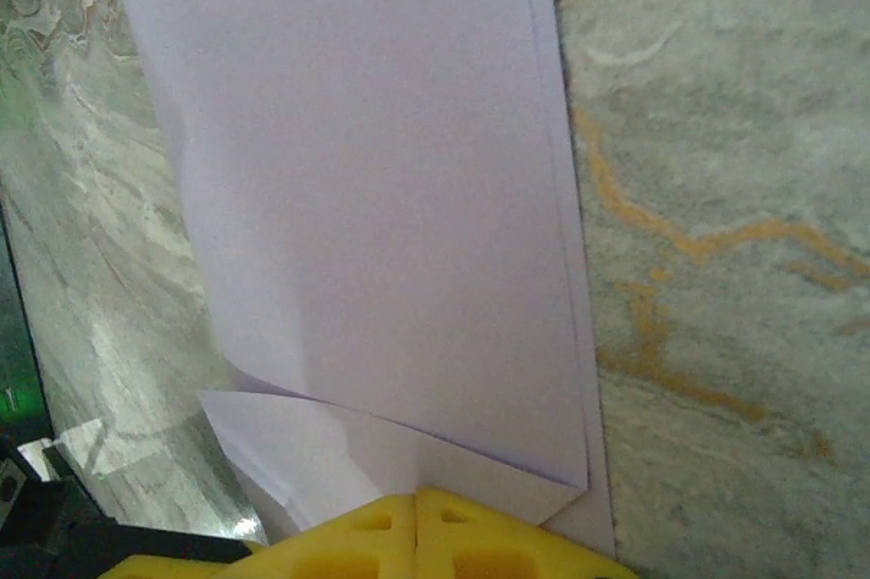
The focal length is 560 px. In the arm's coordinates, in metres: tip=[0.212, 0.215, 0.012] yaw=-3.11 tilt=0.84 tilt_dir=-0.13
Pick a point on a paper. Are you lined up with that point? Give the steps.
Paper: pixel (380, 219)
Going straight down, the gripper lands at: (426, 513)
Gap right in the image ~ -0.006 m
Gap up in the image ~ 0.048 m
Image right, in the arm's axes = (cos(yaw), sin(yaw)) = (cos(-3.11), sin(-3.11)) = (-1.000, -0.032)
Image up, in the arm's axes = (-sin(yaw), cos(yaw)) = (0.032, -1.000)
Move = gap right * image right + gap up * image up = -0.006 * (-1.000, -0.032) + 0.048 * (0.032, -1.000) = (0.008, -0.048) m
Goal = tip + move = (0.212, 0.215) + (0.008, -0.048) = (0.220, 0.167) m
Length of the move = sqrt(0.008**2 + (-0.048)**2) = 0.049 m
Lined up (within 0.02 m)? 0.049 >= 0.02, so no
